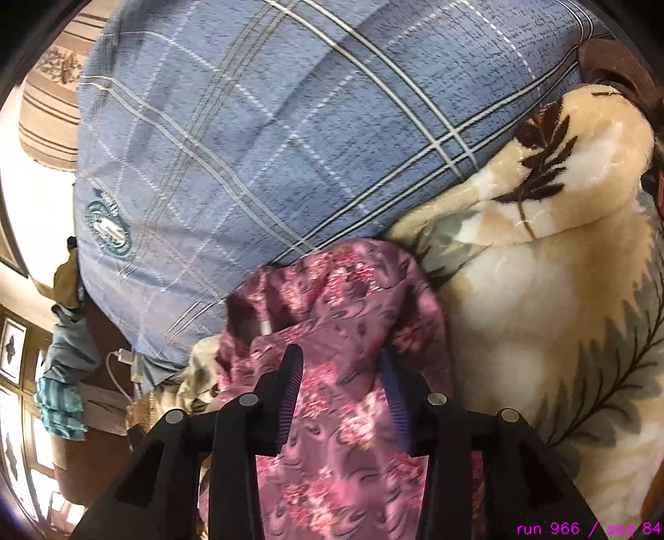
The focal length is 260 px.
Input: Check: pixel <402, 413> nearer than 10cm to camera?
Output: Yes.
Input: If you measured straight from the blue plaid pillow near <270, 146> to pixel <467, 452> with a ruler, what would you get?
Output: 20.5cm.
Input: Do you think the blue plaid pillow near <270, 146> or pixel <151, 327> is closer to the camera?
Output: The blue plaid pillow near <270, 146>.
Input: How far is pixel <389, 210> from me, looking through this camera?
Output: 17.6cm.
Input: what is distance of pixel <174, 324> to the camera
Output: 41.2cm.
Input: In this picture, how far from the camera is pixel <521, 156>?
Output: 11.2cm.
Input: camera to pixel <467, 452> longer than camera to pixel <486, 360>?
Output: No.
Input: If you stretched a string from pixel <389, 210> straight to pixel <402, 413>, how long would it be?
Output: 13.9cm.
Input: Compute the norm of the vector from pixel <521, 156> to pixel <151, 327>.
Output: 65.8cm.
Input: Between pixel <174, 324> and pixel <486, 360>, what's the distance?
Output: 48.7cm.
